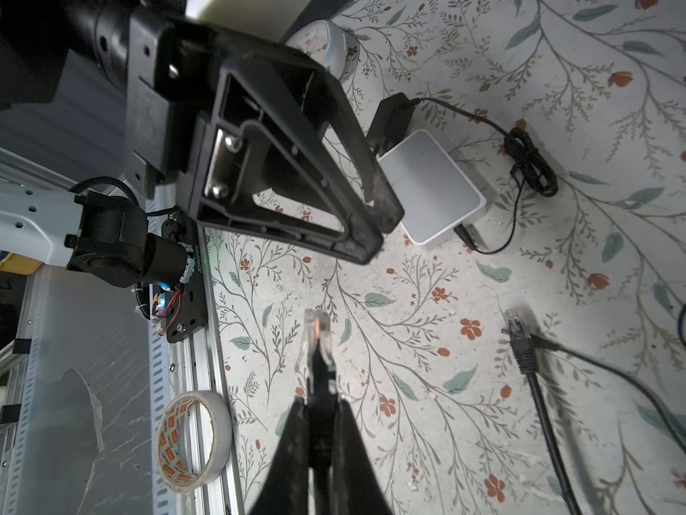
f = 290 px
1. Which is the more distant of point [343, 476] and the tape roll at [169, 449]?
The tape roll at [169, 449]
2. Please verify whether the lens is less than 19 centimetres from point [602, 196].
No
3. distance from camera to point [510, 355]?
23.8 centimetres
